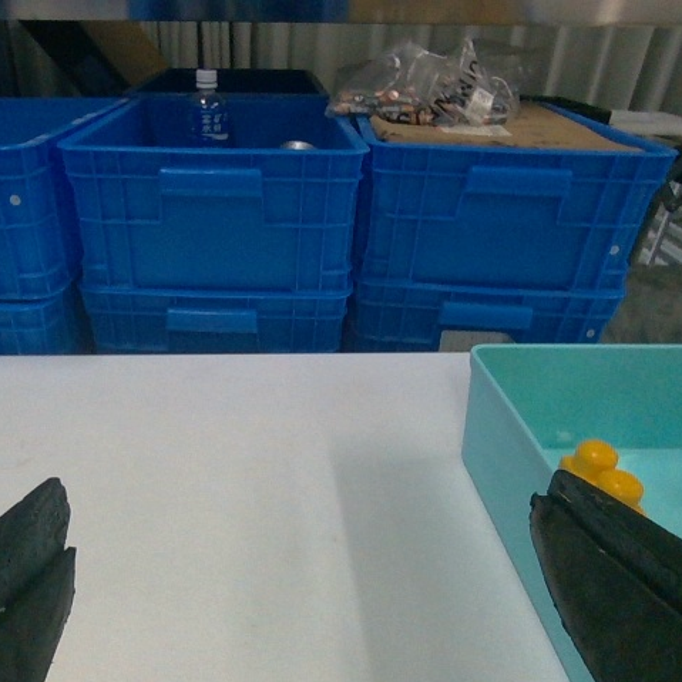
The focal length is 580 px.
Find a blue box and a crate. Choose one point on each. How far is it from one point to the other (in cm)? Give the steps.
Blue box: pixel (462, 214), depth ≈ 62.6 cm
Crate: pixel (252, 214), depth ≈ 59.5 cm
Difference in the image plane ≈ 22.8 cm
Depth difference = 62.6 − 59.5 = 3.1 cm
Straight-line distance = √(difference in the image plane² + depth difference²) = √(22.8² + 3.1²) = 23.0 cm
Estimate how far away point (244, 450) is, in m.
0.488
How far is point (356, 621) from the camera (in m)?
0.348
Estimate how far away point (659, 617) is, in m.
0.075
